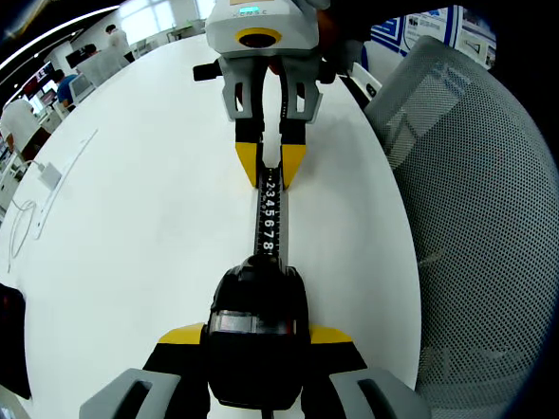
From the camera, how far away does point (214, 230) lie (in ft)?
0.590

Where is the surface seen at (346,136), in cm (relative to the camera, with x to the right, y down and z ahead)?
(9.3, -10.0, 25.4)

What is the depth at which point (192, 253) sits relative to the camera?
6.60 inches

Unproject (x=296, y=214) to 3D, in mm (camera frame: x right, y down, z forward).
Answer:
(16, 5, 189)

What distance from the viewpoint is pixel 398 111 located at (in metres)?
0.262

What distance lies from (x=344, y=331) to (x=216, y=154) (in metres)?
0.232

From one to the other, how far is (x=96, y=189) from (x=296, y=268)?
0.312 meters

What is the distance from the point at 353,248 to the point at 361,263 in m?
0.015

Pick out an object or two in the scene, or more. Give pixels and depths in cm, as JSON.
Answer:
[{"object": "blade", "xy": [270, 221], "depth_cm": 17.6}]

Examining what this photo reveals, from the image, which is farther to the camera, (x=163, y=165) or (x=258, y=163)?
(x=163, y=165)

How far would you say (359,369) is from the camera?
0.186 feet

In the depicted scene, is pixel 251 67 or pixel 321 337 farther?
pixel 251 67

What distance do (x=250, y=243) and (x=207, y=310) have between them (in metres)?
0.069

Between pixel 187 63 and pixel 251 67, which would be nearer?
pixel 251 67

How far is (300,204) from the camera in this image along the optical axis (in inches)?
7.69

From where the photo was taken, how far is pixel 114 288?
144 mm

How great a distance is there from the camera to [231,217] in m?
0.187

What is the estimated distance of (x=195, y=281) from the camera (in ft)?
0.507
